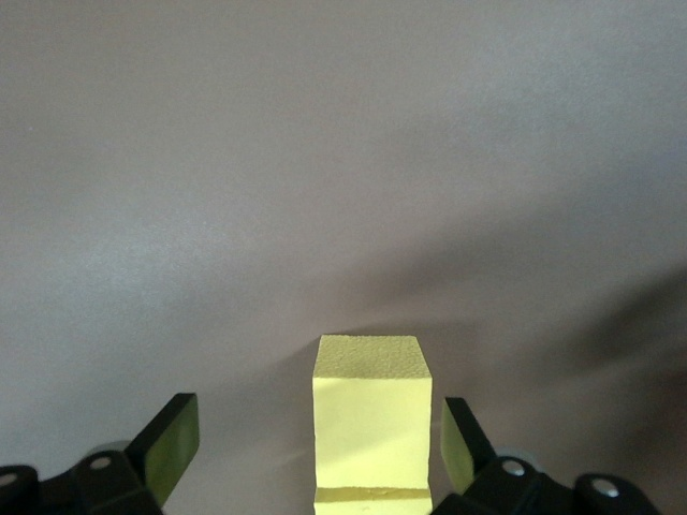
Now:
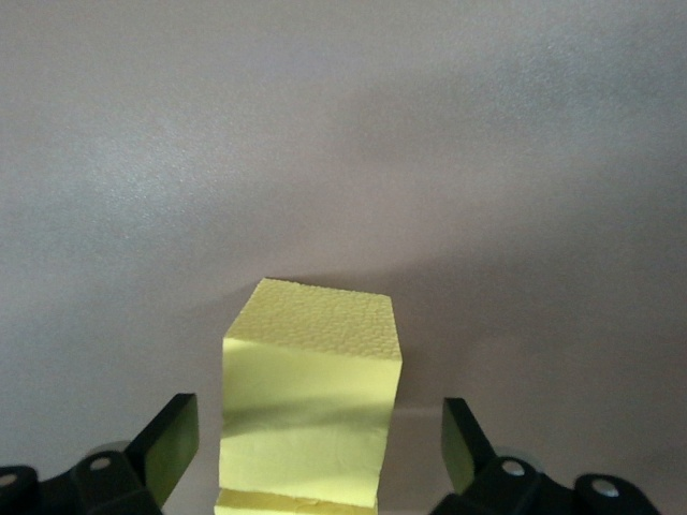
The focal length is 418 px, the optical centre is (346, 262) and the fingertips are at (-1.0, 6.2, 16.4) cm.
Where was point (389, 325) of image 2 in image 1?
[418, 356]
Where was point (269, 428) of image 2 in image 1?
[347, 438]
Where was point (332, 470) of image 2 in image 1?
[393, 464]
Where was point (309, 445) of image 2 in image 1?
[376, 448]
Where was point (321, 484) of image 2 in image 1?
[387, 475]
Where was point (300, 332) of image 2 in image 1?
[360, 368]
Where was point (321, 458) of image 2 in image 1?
[385, 456]
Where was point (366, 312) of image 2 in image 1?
[401, 349]
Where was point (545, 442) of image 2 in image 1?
[548, 444]
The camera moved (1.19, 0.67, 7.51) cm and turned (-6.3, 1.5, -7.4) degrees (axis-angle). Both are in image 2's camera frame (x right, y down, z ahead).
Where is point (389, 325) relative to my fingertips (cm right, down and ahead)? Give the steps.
In image 1: (418, 356)
Lens distortion: small
Corrected for the turn = (418, 356) rotated by (6.3, -1.5, 7.4) degrees = (396, 316)
Disparity in y = 316 - 325 = -9 px, too small to triangulate
Depth by eye ≈ 16.5 cm
Right of the camera = (x - centre x) · depth / focal length = (389 - 346) · 16.5 / 418 = 1.7 cm
Down from the camera = (y - centre y) · depth / focal length = (325 - 262) · 16.5 / 418 = 2.5 cm
From the fingertips = (right, down, depth) - fingertips = (1.7, 2.5, 16.5) - (-1.0, 6.2, 16.4) = (2.7, -3.7, 0.1) cm
Between the fingers? no
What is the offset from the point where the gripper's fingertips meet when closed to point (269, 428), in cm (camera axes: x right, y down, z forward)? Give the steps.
In image 1: (347, 438)
Lens distortion: small
Corrected for the turn = (347, 438) rotated by (6.3, -1.5, 7.4) degrees = (317, 384)
Disparity in x = 317 - 269 = 48 px
Pixels from centre = 317 - 346 = -29 px
Depth = (focal length · move right - pixels from centre · move ahead) / disparity = (418 · 1.19 - (-29) · 7.51) / 48 = (497.42 - (-217.79)) / 48 = 715.21 / 48 = 14.9 cm
Right of the camera = (x - centre x) · depth / focal length = (269 - 346) · 14.9 / 418 = -2.7 cm
Down from the camera = (y - centre y) · depth / focal length = (428 - 262) · 14.9 / 418 = 5.9 cm
From the fingertips = (right, down, depth) - fingertips = (-2.7, 5.9, 14.9) - (-1.0, 6.2, 16.4) = (-1.7, -0.3, -1.5) cm
Between the fingers? yes
